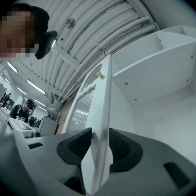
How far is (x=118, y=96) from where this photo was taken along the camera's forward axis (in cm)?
20.8

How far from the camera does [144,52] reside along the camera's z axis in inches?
11.68

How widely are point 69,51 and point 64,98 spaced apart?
69.69 inches

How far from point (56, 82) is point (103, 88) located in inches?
111.15

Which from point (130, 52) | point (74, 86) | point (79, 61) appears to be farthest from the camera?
point (74, 86)

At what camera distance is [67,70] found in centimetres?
168.8

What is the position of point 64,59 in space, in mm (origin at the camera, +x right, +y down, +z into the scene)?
(-859, -974, 1188)

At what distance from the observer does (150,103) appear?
25.1cm

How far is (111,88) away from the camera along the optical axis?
0.174m

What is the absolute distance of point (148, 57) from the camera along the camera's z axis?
0.395ft

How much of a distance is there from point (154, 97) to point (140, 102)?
8.6 centimetres

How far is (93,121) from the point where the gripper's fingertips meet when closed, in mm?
19

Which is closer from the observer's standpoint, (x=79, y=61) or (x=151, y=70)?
(x=151, y=70)

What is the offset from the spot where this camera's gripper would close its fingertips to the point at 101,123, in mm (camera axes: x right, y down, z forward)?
(8, -2, 6)

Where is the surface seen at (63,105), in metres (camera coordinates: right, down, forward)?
(-1.957, 0.398, 3.038)

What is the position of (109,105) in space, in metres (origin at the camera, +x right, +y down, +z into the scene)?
(0.029, 0.019, 0.139)

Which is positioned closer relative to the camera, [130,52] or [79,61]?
[130,52]

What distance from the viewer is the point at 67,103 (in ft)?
8.184

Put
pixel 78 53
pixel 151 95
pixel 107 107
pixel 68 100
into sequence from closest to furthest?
pixel 107 107 < pixel 151 95 < pixel 78 53 < pixel 68 100

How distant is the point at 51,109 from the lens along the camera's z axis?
233.0 cm

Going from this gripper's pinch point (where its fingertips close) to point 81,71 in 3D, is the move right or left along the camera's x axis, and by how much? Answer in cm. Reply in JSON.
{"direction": "left", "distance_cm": 41.4}

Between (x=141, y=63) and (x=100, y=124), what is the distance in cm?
21.6

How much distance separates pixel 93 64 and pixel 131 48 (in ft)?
2.902

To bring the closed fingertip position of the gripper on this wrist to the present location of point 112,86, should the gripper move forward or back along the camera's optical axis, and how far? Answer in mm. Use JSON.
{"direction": "forward", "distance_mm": 79}

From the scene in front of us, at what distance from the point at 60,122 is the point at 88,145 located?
2247 millimetres

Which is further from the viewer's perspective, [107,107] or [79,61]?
[79,61]

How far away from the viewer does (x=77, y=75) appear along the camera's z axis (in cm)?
140.0
